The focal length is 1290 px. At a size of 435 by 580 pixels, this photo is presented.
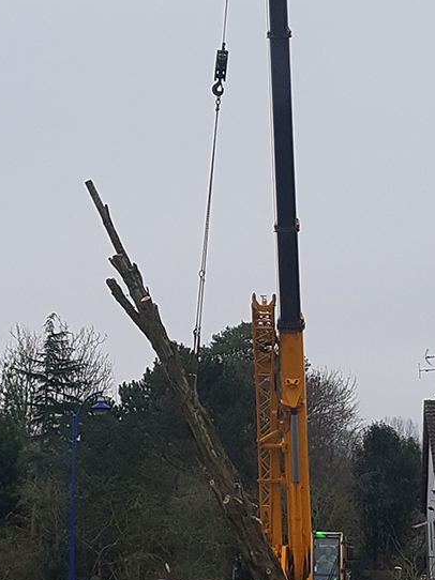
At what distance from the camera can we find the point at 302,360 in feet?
77.6

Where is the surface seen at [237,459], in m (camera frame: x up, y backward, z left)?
(-6.02, -46.52, -0.68)

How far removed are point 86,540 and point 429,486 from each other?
14.3 m

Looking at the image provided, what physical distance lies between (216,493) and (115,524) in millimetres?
20820

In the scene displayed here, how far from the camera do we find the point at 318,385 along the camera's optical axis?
2659 inches

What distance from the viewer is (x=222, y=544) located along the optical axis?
41.7 metres

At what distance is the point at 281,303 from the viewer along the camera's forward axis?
2349cm

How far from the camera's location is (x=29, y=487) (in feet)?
144

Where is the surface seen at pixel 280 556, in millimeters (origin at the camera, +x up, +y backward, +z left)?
(-5107, -25242, -1185)

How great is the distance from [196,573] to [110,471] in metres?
5.41

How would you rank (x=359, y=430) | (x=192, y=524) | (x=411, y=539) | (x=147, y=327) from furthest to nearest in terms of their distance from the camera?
(x=359, y=430) → (x=411, y=539) → (x=192, y=524) → (x=147, y=327)

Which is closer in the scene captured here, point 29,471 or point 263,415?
point 263,415

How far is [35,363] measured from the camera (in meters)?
56.3

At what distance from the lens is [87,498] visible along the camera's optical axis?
44609 millimetres

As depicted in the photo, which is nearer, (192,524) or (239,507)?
(239,507)

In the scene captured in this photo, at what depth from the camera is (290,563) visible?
25389mm

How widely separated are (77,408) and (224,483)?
22.7 meters

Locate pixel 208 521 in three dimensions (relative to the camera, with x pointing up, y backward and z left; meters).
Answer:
(-7.46, -42.32, 0.32)

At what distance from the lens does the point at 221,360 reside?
4791 centimetres

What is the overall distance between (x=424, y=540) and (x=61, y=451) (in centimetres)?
1454

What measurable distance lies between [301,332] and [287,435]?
198cm

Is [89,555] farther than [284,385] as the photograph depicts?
Yes

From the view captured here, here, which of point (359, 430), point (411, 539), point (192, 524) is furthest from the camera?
point (359, 430)
